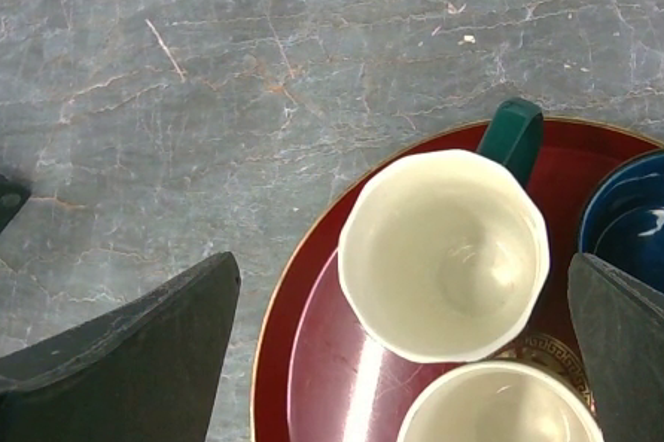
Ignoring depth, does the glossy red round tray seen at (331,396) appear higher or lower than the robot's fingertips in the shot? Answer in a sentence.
The glossy red round tray seen at (331,396) is lower in the shot.

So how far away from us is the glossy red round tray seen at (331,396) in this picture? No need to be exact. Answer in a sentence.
The distance from the camera to the glossy red round tray is 34 cm.

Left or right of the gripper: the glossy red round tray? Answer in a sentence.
Relative to my fingers, the glossy red round tray is on my left.

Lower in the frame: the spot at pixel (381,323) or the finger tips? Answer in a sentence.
In the frame, the spot at pixel (381,323) appears lower than the finger tips.

